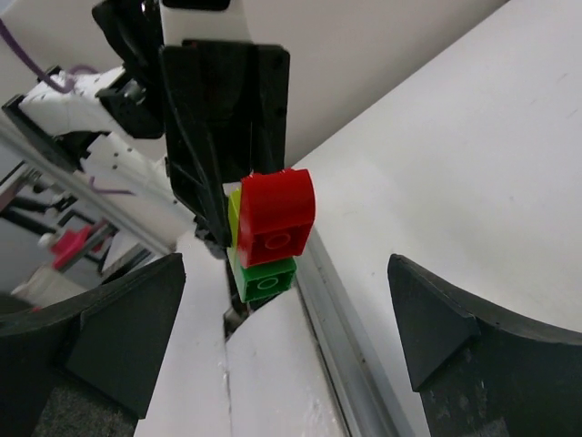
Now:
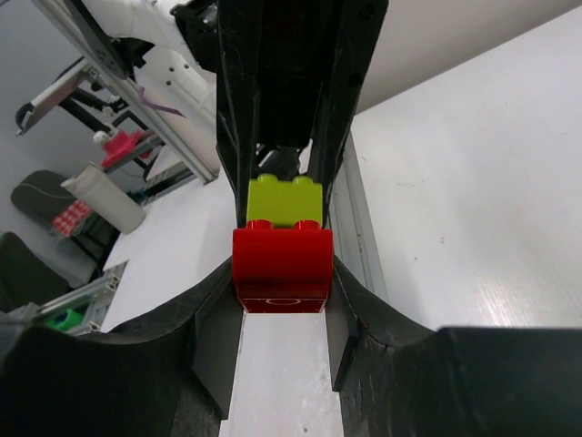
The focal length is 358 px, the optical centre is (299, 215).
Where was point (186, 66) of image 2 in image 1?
[129, 149]
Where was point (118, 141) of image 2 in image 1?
[66, 240]
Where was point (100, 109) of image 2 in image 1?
[43, 212]
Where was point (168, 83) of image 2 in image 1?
[115, 167]
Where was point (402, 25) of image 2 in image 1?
[315, 83]
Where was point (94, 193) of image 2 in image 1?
[49, 293]
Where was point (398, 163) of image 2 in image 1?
[339, 197]
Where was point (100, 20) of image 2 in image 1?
[44, 122]
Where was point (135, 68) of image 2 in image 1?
[82, 160]
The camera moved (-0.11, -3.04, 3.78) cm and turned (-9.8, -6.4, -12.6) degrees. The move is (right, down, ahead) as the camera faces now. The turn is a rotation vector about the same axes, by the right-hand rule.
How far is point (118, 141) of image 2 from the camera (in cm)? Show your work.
Same point in image 1: (66, 240)
Lens distortion: small
With the camera's turn undone = (66, 240) rotated by (9.8, 6.4, 12.6) degrees = (123, 135)
Disparity in y = 135 - 141 = -6 px, too small to triangulate
Depth by eye ≈ 139.0 cm
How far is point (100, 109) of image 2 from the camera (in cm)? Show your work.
Same point in image 1: (43, 212)
Lens distortion: small
With the camera's turn undone = (43, 212) rotated by (9.8, 6.4, 12.6) degrees = (106, 103)
Disparity in x = 106 - 100 = 6 px, too small to triangulate
Depth by eye ≈ 132.4 cm
